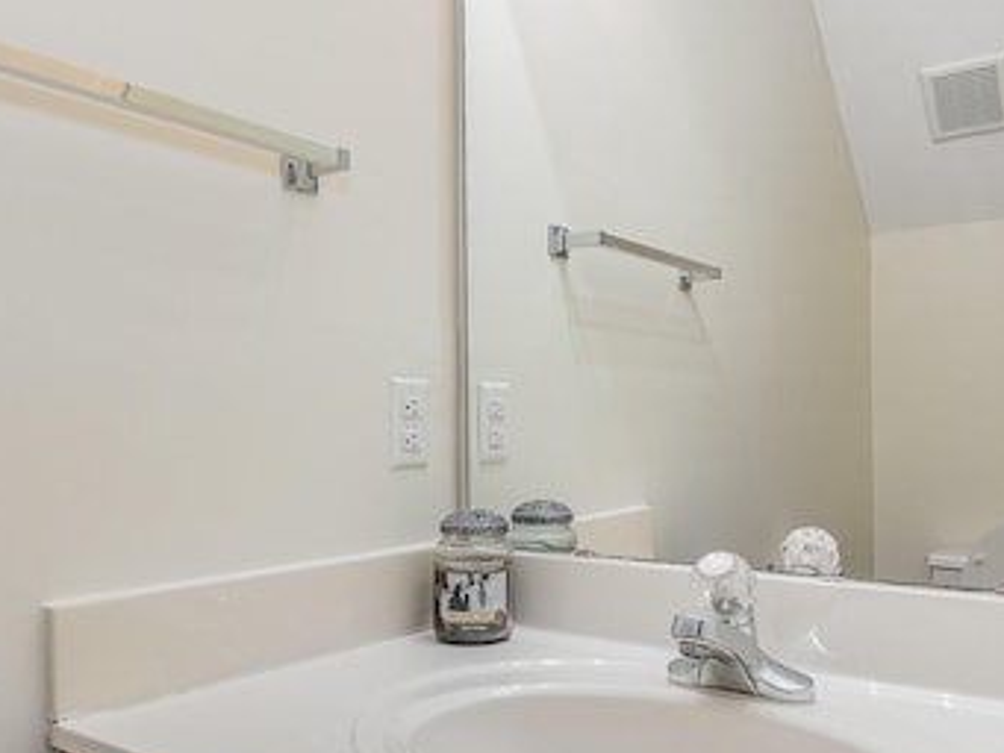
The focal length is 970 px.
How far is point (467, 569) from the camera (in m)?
1.189
